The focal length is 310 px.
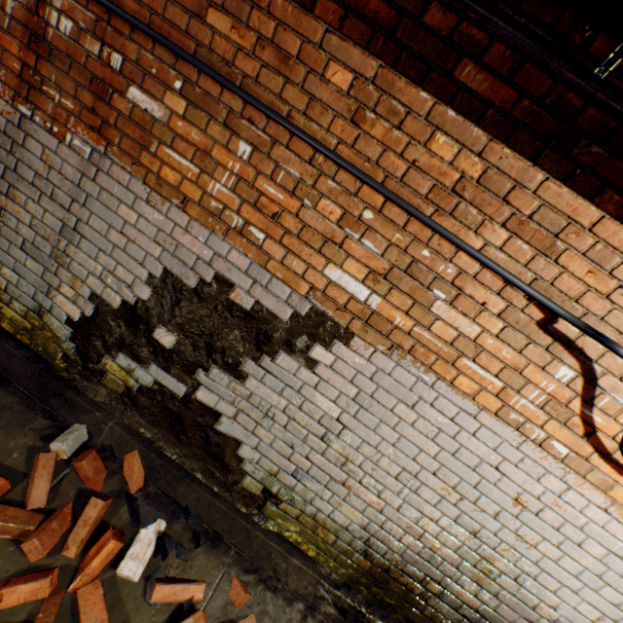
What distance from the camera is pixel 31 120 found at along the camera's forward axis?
2020 millimetres

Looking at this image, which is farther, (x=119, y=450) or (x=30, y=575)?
(x=119, y=450)

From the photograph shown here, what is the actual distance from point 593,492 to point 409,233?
188 cm

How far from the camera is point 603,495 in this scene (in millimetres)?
1839

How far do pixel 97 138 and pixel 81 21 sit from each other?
2.01ft

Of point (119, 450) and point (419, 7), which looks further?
point (119, 450)

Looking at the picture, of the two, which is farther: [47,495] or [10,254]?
[10,254]

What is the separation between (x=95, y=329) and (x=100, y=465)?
95cm

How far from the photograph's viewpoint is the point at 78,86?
1.91 meters

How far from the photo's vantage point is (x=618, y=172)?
135 cm

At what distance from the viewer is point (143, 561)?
1.94 metres

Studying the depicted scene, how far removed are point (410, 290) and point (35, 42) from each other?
272cm

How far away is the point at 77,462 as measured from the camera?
205 cm

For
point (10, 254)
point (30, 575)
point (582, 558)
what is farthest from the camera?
point (10, 254)

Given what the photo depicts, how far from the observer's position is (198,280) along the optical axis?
2.02 metres

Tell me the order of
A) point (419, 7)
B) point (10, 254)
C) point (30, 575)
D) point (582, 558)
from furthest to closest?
point (10, 254), point (582, 558), point (30, 575), point (419, 7)

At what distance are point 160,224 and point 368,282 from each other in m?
1.38

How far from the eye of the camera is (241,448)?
2201mm

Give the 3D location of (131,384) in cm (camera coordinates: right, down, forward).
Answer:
(-130, 53, 225)

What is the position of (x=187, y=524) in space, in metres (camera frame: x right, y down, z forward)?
(-0.88, 1.51, 2.21)

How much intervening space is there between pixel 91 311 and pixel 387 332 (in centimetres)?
205

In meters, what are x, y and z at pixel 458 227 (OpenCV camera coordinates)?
(0.78, -0.44, 1.64)

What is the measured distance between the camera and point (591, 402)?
1.73 metres
